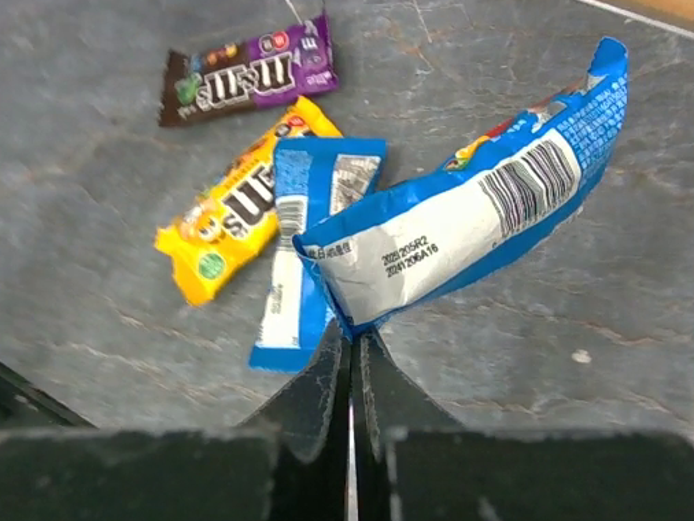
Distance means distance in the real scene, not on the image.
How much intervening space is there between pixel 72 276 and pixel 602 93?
344mm

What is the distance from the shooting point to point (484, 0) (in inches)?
13.40

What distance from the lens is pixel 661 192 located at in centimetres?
27.0

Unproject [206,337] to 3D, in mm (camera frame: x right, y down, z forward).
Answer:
(-83, 46, 320)

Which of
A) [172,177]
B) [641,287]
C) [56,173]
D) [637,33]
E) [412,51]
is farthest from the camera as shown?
[56,173]

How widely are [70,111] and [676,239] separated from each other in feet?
1.396

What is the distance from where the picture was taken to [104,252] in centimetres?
36.4

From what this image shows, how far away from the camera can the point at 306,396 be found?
3.61 inches

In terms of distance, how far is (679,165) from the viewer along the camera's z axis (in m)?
0.272

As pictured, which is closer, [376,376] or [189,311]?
[376,376]

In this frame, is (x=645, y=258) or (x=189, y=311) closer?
(x=645, y=258)

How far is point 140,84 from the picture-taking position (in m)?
0.407

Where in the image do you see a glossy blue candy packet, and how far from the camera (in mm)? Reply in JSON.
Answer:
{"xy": [472, 222], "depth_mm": 127}

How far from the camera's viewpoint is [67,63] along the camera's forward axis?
44.1cm

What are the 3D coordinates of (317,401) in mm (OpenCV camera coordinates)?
(-5, 23, 89)

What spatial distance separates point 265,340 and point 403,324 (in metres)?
0.074

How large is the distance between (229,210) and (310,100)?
96mm

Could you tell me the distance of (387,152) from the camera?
12.79 inches
